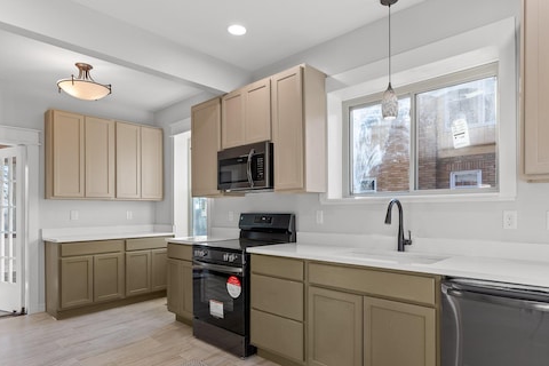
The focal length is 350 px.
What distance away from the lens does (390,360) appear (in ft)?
6.27

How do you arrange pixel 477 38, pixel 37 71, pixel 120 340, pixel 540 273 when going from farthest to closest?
1. pixel 37 71
2. pixel 120 340
3. pixel 477 38
4. pixel 540 273

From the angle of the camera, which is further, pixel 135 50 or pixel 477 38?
pixel 135 50

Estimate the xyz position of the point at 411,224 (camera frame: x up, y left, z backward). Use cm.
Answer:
(-31, -101, -246)

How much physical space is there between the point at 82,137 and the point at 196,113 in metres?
1.60

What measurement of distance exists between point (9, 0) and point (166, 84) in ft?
6.20

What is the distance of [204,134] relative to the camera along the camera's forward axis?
3801 mm

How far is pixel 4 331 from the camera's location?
11.7 feet

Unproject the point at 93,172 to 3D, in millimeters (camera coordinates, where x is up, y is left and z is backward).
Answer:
(120, 2255, -4531)

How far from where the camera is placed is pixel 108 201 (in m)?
4.95

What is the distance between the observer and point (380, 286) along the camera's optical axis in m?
1.98

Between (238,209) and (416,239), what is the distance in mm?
2067

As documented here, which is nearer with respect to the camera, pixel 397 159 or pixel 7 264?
pixel 397 159

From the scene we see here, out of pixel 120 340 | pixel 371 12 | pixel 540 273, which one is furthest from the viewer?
pixel 120 340

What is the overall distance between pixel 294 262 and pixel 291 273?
91mm

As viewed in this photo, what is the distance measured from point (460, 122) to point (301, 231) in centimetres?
160

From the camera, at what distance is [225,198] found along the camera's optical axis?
13.3 ft

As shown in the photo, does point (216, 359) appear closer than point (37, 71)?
Yes

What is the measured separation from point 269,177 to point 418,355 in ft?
5.90

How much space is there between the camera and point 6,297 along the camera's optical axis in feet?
14.0

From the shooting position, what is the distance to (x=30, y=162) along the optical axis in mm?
4300

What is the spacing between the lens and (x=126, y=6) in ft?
8.91

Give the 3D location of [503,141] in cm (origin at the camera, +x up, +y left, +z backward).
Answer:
(26, -143, -207)
